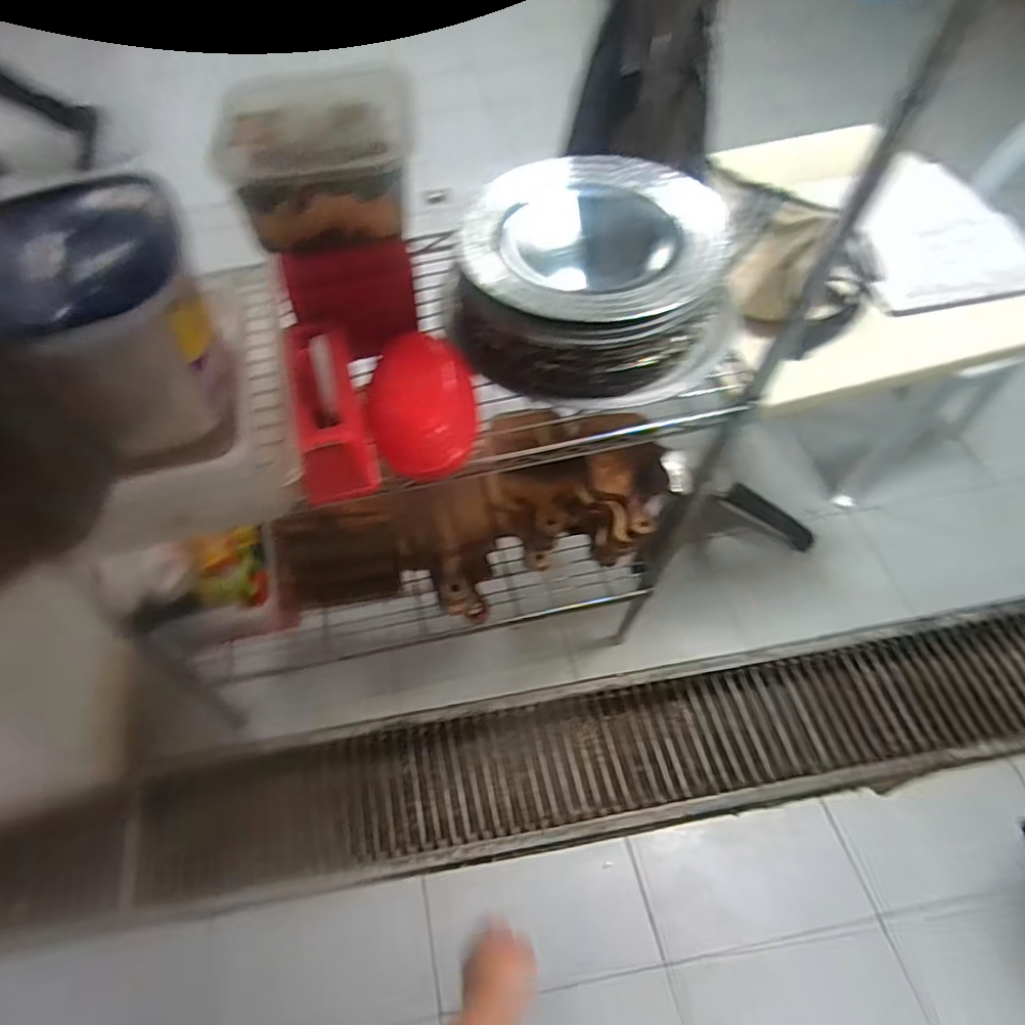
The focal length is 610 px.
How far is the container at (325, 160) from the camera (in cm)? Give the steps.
Edge pixels: (210, 149), (413, 149)
Real span ≈ 23.5 cm
Span in pixels = 413 − 210 = 203 px
Distance = focal length × real span / span in pixels = 610 × 23.5 / 203 = 70.6 cm
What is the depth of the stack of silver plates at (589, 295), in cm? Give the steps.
Edge pixels: (449, 286), (729, 286)
Real span ≈ 35.8 cm
Span in pixels = 729 − 449 = 280 px
Distance = focal length × real span / span in pixels = 610 × 35.8 / 280 = 78.0 cm
